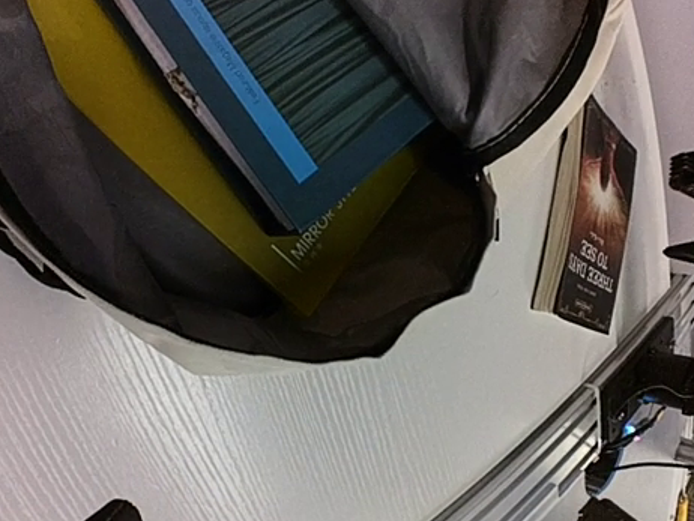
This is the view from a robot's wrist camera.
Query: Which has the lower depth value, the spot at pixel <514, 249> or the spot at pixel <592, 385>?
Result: spot at pixel <514, 249>
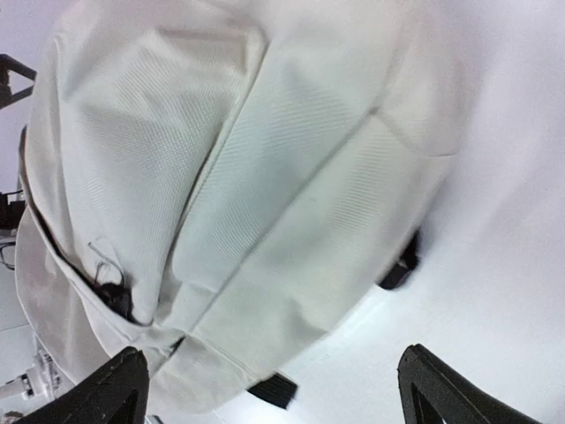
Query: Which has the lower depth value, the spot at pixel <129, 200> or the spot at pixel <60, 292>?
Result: spot at pixel <129, 200>
